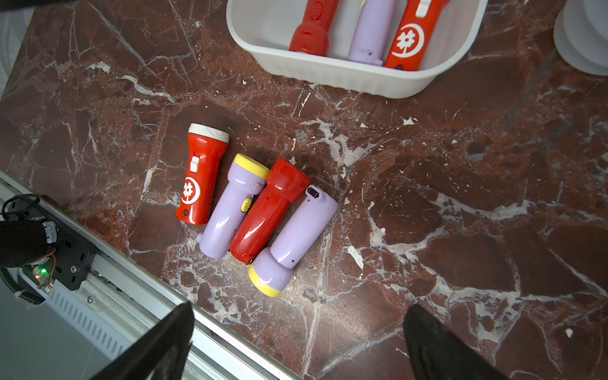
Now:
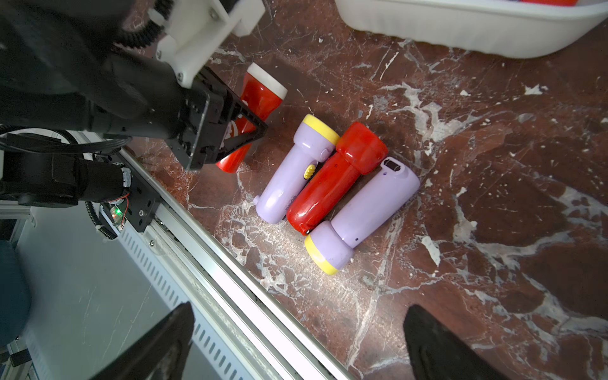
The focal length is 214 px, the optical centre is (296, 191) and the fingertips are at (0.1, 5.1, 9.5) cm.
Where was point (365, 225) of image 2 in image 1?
[298, 247]
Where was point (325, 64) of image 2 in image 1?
[251, 104]
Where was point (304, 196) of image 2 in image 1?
[244, 229]
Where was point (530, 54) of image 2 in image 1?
[401, 96]
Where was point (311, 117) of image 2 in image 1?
[240, 157]
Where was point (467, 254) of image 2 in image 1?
[382, 255]
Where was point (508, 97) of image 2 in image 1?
[393, 127]
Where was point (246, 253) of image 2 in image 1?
[197, 290]
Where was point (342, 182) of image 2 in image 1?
[274, 212]
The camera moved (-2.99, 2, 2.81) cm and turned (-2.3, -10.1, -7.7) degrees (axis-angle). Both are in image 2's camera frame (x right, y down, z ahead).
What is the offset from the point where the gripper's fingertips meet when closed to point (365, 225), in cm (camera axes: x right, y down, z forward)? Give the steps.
Match in image 1: (298, 247)
Lens distortion: small
With the camera's turn undone = (298, 247) rotated by (2.3, 10.1, 7.7) degrees = (329, 241)
Parallax in x = 329 - 365 = -36 px
Pixels from centre = 329 - 296 = 33 px
Depth = (focal length * move right - pixels from centre * move ahead) / parallax = (214 * (-2.99) - 33 * 2.81) / (-36) = (-639.86 - 92.73) / (-36) = -732.59 / (-36) = 20.3 cm
Right of the camera ≈ 6.6 cm
Down from the camera ≈ 3.0 cm
Offset = (right, down, depth) - fingertips = (6.6, 3.0, 20.3) - (0.1, 5.1, 9.5) = (6.5, -2.1, 10.8) cm
If I closed now, would that point be between the fingertips? no
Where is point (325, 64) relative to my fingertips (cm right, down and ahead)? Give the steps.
Match in image 1: (251, 104)
Lens distortion: small, but non-square pixels can throw off triangulation
Depth ≈ 26.6 cm
Right of the camera ≈ 3.6 cm
Down from the camera ≈ -14.7 cm
Offset = (right, down, depth) - fingertips = (3.6, -14.7, 26.6) - (0.1, 5.1, 9.5) = (3.5, -19.8, 17.1) cm
If I closed now, would that point be between the fingertips? no
